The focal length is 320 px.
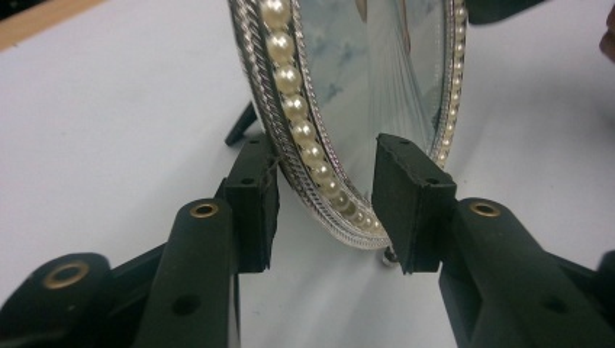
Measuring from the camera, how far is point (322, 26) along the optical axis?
0.343 ft

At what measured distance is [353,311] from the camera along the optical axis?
0.148m

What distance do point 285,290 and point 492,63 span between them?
260 mm

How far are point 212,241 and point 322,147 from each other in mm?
46

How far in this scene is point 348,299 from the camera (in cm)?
15.2

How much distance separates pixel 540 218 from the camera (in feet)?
0.587

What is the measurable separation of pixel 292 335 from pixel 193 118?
0.161 metres

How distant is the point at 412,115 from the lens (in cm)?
16.1

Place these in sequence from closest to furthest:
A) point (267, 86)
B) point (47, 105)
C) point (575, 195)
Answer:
point (267, 86), point (575, 195), point (47, 105)

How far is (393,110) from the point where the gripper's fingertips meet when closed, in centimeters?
5.8

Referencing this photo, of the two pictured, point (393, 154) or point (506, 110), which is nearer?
point (393, 154)

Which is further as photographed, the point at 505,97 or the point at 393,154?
the point at 505,97

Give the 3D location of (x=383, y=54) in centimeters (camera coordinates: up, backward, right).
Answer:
(5.0, -13.1, 3.2)

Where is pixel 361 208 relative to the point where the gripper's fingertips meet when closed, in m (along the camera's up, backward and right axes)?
(-0.017, -0.006, 0.015)

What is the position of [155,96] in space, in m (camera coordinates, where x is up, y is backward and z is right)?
(0.060, -0.241, -0.117)

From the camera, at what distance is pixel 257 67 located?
0.277 ft

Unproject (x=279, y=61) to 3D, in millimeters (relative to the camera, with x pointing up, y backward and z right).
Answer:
(30, -84, -8)

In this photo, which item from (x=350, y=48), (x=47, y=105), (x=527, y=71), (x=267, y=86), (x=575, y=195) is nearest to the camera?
(x=267, y=86)

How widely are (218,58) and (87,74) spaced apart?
0.106 metres

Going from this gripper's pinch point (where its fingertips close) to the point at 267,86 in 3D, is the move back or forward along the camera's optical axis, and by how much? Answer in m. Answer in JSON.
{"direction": "back", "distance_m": 0.021}

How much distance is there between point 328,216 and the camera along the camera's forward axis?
108 millimetres

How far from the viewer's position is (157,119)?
0.225 meters

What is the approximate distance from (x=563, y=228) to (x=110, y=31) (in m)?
0.394

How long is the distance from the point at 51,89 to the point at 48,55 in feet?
0.174

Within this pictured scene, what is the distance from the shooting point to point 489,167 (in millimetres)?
202

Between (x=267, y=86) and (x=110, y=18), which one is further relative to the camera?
(x=110, y=18)

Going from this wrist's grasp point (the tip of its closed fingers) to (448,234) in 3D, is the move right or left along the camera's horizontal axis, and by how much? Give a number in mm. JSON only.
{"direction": "right", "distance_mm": 28}
